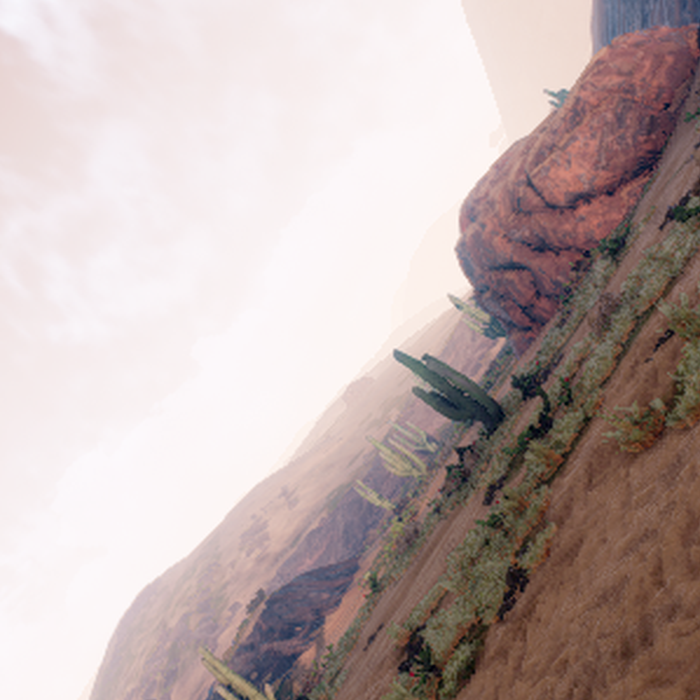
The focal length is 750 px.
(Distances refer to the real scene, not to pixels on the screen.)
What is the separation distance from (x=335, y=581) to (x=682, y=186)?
98.2ft

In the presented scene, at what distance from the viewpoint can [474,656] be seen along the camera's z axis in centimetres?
688

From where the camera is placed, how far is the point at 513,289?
26.3m

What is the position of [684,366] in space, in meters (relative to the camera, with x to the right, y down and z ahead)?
(2.53, 0.11, 5.99)

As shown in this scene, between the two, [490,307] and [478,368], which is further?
[478,368]

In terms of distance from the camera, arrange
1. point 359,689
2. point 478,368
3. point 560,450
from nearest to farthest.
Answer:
point 560,450
point 359,689
point 478,368

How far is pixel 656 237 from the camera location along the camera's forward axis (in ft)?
41.7

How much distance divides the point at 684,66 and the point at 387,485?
1821 inches

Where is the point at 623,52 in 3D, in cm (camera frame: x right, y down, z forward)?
(798, -880, 2256)

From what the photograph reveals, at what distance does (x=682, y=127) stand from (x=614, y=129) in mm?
2267

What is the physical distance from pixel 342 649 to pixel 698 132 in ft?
48.6

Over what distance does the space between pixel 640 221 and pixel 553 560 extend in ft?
40.9

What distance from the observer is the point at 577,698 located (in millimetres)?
4224

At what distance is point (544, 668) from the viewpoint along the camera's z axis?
5.10m

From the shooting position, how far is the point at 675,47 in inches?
874

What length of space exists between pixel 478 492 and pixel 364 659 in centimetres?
385

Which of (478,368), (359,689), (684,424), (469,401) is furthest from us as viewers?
(478,368)

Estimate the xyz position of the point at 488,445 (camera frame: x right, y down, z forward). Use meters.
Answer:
(3.01, 2.09, 17.09)

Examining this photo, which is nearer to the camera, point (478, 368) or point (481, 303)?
point (481, 303)

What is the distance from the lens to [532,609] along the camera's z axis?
20.4ft

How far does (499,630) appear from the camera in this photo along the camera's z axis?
6696 millimetres

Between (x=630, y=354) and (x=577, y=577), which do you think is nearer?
(x=577, y=577)

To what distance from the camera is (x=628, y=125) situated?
72.6 ft
